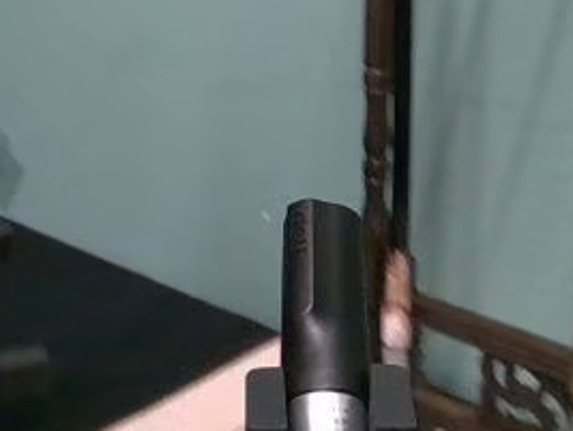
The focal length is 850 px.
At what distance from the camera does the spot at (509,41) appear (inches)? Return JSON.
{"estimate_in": 16.9}
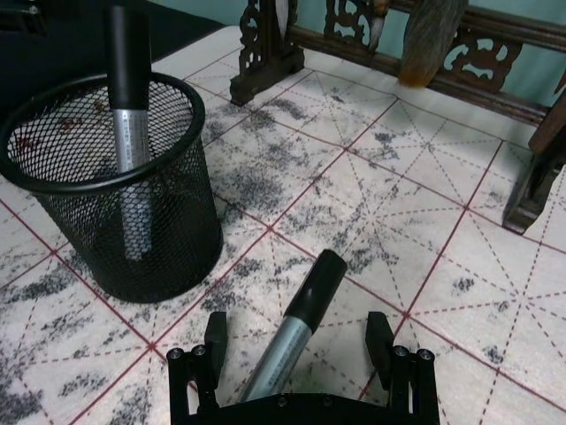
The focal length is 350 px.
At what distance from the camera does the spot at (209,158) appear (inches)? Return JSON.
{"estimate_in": 11.3}
